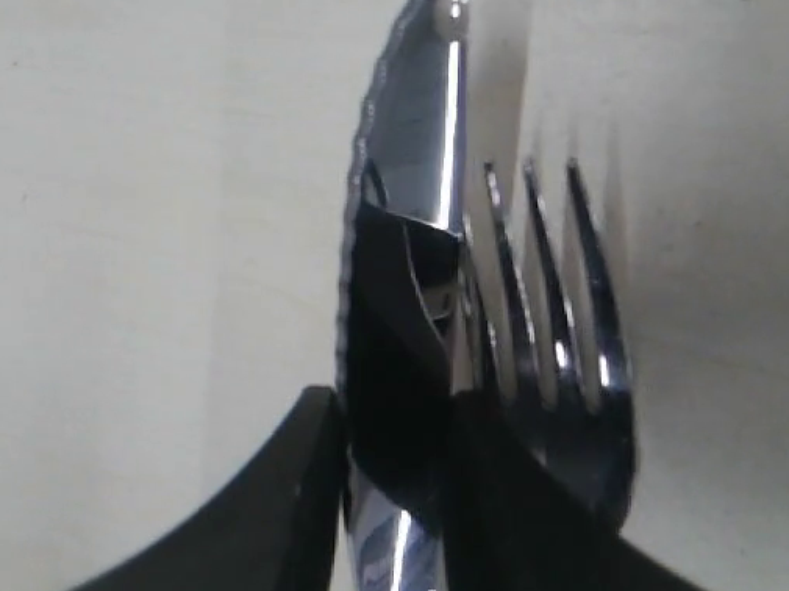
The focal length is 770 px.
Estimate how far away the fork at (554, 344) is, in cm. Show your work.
Physical size ≈ 2.2 cm
Edges: (478, 357), (621, 334)
Apparent size = √((621 - 478)² + (357 - 334)²) = 145 px
Distance from the camera = focal length × physical size / apparent size = 770 × 2.2 / 145 = 11.7 cm
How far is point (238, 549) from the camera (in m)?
0.072
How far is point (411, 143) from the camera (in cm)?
10.1
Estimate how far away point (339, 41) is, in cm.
13.3
